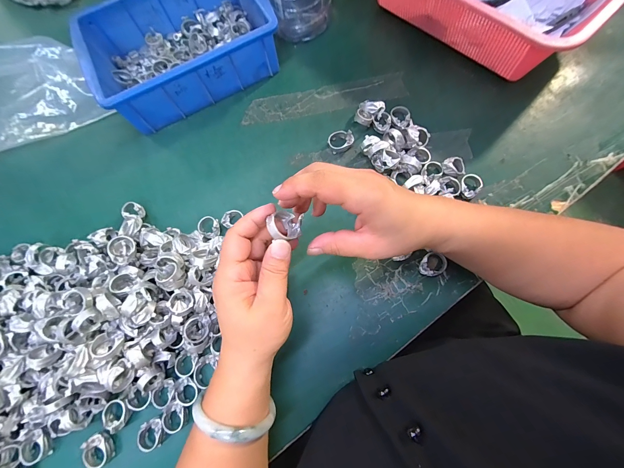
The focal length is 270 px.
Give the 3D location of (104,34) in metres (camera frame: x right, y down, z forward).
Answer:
(-0.300, -0.289, 0.393)

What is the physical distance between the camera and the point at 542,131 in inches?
13.43

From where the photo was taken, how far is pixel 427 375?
213mm

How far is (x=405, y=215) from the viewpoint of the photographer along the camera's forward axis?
20.1 cm

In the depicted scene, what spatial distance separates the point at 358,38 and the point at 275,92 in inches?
5.99

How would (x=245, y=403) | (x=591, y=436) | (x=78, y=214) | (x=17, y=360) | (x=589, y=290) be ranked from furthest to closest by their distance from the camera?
(x=78, y=214), (x=17, y=360), (x=589, y=290), (x=245, y=403), (x=591, y=436)

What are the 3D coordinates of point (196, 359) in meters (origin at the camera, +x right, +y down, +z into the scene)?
(-0.120, 0.131, 0.283)

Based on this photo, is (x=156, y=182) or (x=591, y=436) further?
(x=156, y=182)

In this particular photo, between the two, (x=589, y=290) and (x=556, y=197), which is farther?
(x=556, y=197)

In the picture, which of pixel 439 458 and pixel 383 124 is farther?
pixel 383 124

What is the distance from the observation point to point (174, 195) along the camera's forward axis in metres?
0.361

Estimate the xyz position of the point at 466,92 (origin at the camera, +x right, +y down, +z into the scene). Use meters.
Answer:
(0.205, -0.189, 0.361)

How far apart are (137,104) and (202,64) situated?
0.096m

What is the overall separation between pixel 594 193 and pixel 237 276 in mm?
1625

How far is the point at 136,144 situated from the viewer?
0.389 meters

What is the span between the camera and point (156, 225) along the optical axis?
34.4cm

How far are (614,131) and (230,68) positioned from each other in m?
0.489

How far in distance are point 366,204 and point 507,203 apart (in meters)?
0.230

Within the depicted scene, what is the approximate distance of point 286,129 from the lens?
0.373 m

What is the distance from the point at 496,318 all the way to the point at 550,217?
21.8 centimetres

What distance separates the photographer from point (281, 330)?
0.206 metres

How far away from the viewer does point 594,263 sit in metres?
0.231

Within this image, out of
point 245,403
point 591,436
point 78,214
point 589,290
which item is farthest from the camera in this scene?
point 78,214
